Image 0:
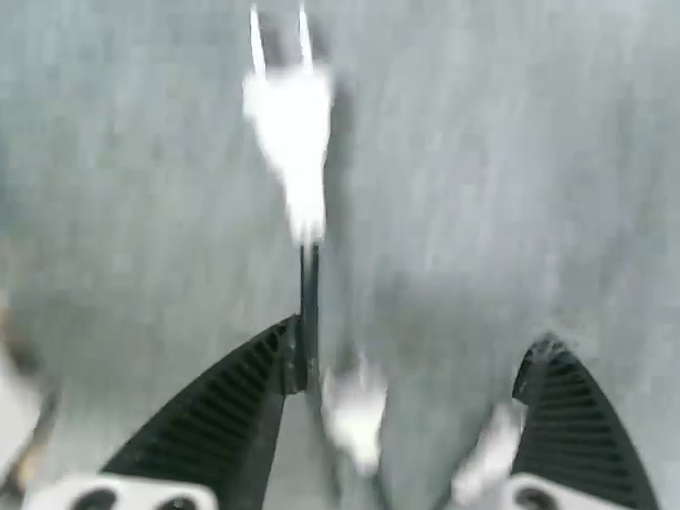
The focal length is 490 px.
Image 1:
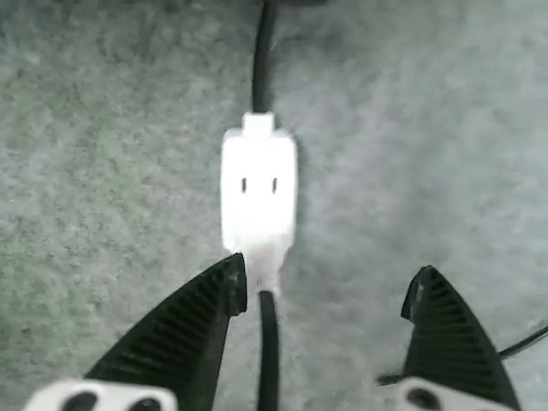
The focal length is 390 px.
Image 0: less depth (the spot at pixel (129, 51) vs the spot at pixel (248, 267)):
The spot at pixel (129, 51)
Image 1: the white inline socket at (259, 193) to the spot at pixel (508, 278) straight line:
14.5 cm
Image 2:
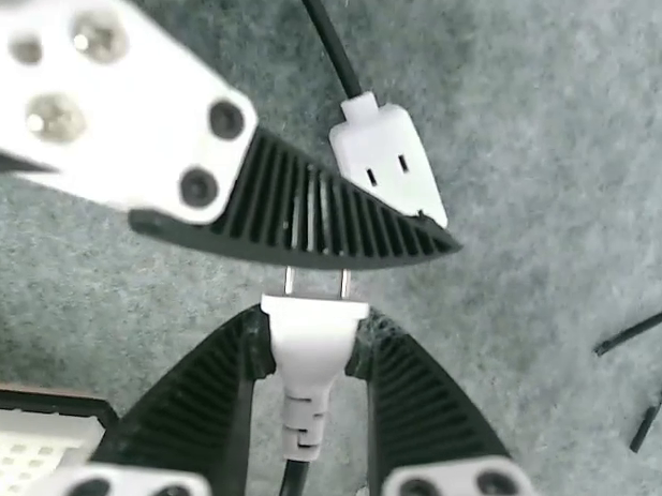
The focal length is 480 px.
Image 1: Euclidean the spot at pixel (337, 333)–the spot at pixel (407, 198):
8.5 cm
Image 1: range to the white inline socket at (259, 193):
15.5 cm
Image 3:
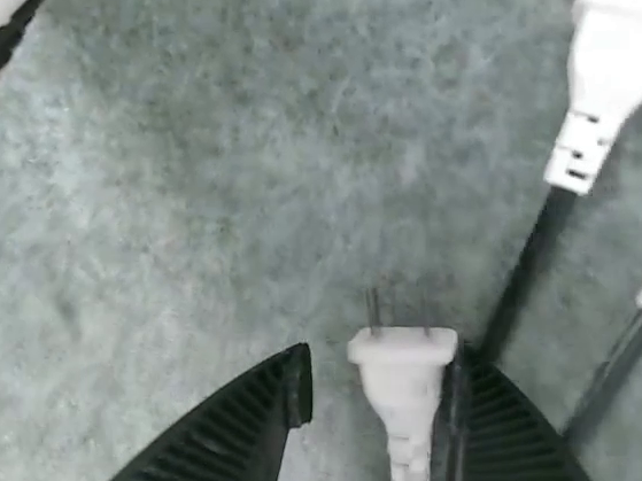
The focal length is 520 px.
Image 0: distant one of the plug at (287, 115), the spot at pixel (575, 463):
The plug at (287, 115)
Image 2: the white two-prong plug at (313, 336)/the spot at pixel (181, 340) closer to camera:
The white two-prong plug at (313, 336)
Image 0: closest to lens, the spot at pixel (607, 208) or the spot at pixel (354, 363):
The spot at pixel (607, 208)
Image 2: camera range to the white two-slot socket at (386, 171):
17.3 cm
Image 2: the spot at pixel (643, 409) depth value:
24.5 cm
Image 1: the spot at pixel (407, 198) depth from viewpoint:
18.0 cm
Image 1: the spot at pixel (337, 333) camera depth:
21.2 cm
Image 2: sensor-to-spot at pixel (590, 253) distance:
21.1 cm
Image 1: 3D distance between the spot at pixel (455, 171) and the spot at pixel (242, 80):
10.3 cm
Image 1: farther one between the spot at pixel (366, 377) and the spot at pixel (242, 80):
The spot at pixel (366, 377)
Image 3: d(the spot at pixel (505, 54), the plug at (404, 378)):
8.0 cm
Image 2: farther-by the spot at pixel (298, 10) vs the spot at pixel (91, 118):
10.3 cm
